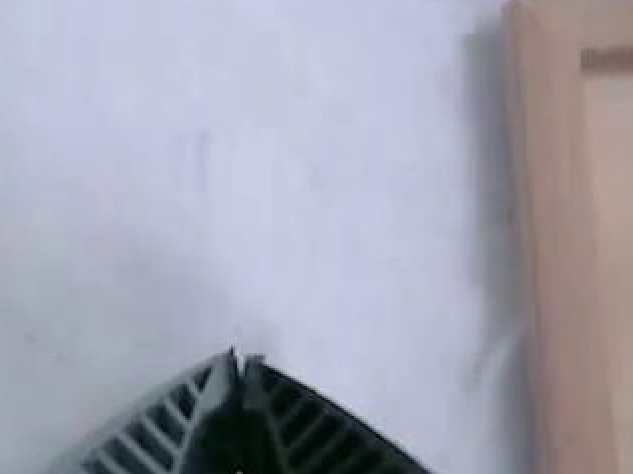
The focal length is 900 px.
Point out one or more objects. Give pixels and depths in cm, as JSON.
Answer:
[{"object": "tray", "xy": [548, 265], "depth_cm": 14.2}]

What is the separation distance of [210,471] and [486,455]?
51 millimetres

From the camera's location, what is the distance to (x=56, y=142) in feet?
0.483

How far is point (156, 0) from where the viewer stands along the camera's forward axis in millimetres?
149

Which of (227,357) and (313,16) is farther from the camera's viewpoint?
(313,16)

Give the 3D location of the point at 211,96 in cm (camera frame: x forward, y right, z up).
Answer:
(14.8, -1.7, 2.3)

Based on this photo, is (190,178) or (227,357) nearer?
(227,357)

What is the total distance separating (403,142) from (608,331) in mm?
44

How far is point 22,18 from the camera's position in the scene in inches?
5.86

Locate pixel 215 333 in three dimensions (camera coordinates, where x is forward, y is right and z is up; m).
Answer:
(0.144, -0.016, -0.016)

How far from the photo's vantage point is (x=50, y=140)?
0.483 ft

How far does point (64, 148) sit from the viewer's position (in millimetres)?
147

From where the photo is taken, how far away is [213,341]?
14.4 centimetres

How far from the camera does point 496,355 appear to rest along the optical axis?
0.143 metres

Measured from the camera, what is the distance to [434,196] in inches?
5.74

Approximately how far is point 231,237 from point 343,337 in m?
0.024

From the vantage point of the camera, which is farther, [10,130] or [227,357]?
[10,130]

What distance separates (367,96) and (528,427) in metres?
0.058
